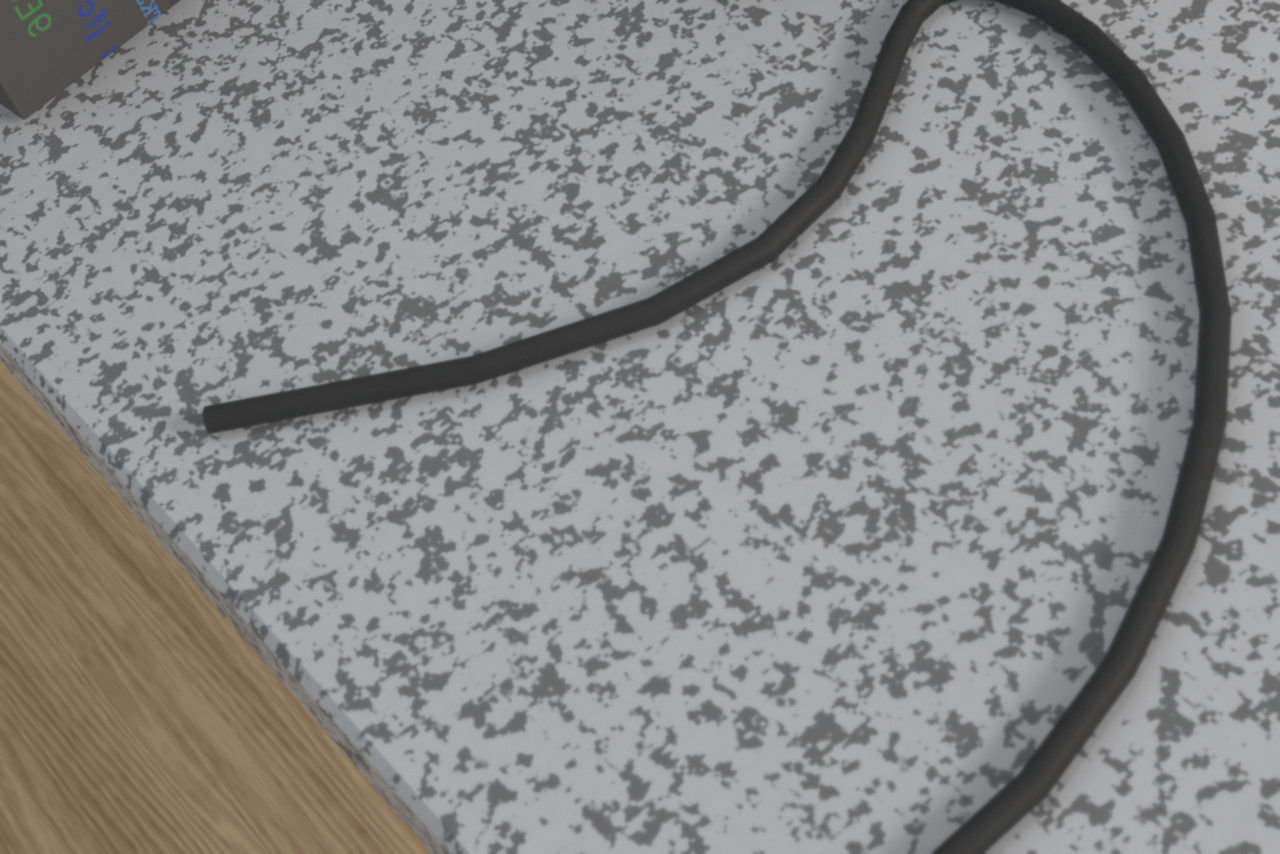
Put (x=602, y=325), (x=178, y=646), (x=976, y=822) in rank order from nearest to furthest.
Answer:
(x=976, y=822), (x=602, y=325), (x=178, y=646)

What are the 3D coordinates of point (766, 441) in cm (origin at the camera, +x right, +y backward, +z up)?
(2.1, -34.9, -0.2)

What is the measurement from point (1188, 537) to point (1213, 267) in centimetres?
5.4

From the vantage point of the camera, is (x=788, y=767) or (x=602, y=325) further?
(x=602, y=325)

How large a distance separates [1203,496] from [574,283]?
121mm

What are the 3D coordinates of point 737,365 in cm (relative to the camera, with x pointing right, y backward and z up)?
(1.7, -36.0, 1.1)

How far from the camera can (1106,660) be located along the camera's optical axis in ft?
1.00

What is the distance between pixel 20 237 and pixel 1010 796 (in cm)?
23.4

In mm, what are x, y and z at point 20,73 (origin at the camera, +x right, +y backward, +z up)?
(-129, -435, 73)

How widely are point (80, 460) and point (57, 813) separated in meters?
0.28

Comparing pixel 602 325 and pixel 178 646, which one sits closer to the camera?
pixel 602 325

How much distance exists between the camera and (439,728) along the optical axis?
1.075 ft

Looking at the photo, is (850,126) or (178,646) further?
(178,646)

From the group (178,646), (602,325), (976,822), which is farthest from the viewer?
(178,646)

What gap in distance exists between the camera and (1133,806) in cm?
29.6

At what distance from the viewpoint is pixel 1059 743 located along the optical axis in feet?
0.98

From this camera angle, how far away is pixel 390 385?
36.8 cm

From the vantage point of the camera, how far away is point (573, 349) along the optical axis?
36.7 cm

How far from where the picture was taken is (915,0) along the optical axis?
15.74 inches

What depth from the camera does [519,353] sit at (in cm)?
36.6

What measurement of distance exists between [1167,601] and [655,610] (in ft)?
0.26

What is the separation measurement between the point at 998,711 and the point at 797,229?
10.3 centimetres

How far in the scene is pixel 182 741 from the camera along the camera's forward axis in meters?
1.29
